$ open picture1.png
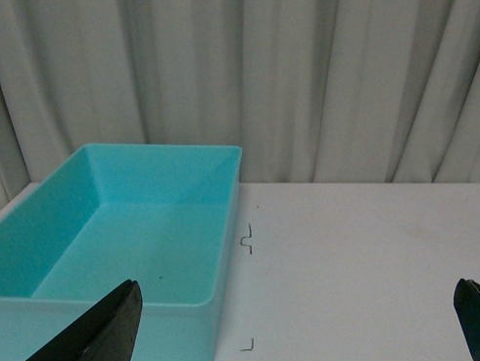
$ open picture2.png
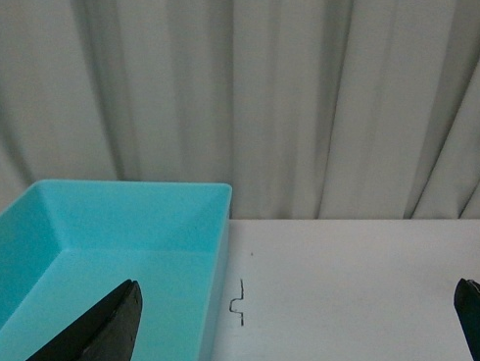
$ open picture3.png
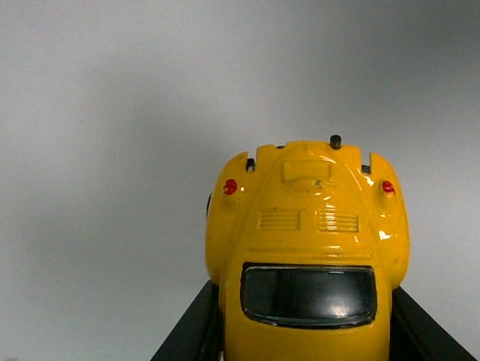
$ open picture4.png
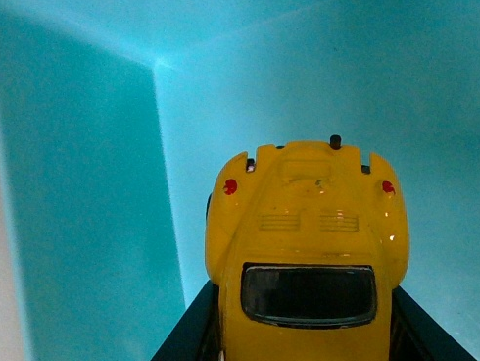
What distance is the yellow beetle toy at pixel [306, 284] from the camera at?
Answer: Around 2.8 inches
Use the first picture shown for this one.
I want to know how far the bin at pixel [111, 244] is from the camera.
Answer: Around 21.1 inches
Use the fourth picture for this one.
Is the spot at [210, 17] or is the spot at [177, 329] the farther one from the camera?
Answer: The spot at [210, 17]
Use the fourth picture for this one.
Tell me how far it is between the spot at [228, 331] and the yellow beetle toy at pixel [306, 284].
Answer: Around 0.7 inches
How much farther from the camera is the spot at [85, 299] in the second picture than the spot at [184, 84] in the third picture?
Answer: 6.0 inches
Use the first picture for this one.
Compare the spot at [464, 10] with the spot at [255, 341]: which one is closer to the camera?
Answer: The spot at [255, 341]
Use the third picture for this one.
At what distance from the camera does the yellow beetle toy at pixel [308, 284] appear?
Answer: Around 2.9 inches
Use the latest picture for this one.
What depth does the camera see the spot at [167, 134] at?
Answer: Around 10.2 inches
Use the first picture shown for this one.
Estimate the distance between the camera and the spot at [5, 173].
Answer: Around 24.0 inches
